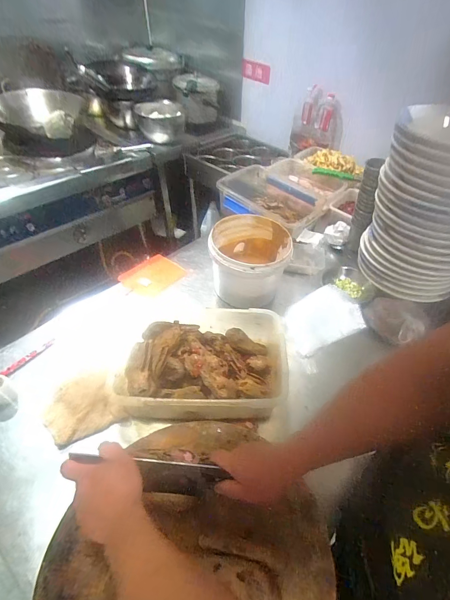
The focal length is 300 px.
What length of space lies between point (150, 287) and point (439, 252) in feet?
2.569

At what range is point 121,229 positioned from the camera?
1.717 meters

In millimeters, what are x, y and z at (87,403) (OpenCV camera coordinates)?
(-273, 211, 615)

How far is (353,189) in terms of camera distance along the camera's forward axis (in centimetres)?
118.3

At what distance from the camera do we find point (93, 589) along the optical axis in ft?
1.284

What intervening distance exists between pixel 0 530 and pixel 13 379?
29.1 centimetres

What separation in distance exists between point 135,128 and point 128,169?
1.168 ft

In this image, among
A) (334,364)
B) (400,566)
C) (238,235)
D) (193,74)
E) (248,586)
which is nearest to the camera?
(400,566)

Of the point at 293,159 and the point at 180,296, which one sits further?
the point at 293,159

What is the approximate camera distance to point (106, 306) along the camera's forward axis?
0.856 meters

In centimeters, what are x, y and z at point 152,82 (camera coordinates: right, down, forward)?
(-37.8, -116.2, 175.0)

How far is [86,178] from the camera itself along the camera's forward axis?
132.2 cm

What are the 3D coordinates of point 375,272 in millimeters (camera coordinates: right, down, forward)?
(429, -75, 809)

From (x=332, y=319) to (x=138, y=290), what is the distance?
0.563 metres

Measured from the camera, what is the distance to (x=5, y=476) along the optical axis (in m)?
0.546

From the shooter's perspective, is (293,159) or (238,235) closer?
(238,235)

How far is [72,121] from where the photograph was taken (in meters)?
1.362

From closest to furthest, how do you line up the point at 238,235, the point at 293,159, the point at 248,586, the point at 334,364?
the point at 248,586, the point at 334,364, the point at 238,235, the point at 293,159

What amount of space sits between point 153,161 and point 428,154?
1257 mm

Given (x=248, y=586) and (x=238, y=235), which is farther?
(x=238, y=235)

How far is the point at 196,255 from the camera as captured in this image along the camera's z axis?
0.980 metres

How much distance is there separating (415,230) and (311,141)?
1123 mm

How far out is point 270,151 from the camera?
75.58 inches
